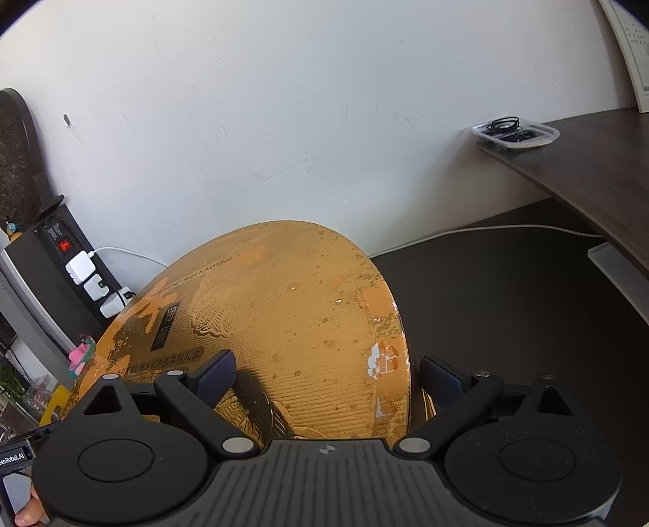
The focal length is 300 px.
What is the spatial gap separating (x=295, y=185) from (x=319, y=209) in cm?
5.2

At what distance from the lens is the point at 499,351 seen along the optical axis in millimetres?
254

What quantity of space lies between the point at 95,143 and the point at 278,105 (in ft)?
1.157

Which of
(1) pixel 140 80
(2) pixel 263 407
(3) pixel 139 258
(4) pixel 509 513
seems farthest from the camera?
(3) pixel 139 258

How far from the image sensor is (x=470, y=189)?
40.4 centimetres

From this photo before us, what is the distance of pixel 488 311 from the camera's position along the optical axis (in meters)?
0.296

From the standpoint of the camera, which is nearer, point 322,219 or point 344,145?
point 344,145

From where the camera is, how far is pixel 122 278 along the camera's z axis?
0.547m

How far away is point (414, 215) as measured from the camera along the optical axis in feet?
1.441

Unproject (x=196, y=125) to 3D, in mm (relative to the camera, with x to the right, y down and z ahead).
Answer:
(-197, -237, 372)

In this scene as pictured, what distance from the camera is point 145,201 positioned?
0.445 metres

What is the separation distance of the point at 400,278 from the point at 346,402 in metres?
0.325

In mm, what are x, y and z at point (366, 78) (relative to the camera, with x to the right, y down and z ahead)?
(49, -271, 327)

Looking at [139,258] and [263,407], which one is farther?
[139,258]

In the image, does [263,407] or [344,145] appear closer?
[263,407]

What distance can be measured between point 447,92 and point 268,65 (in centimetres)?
24.4

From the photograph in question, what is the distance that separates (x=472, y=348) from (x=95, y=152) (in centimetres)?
65.4

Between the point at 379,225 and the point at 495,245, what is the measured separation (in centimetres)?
17.9

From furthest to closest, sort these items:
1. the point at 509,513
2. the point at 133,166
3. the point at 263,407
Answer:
the point at 133,166 > the point at 263,407 > the point at 509,513

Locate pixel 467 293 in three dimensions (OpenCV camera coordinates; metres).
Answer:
(0.164, 0.010, 0.332)

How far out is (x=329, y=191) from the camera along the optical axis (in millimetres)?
427

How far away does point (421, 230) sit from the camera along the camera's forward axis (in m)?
0.452

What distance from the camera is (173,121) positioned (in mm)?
365
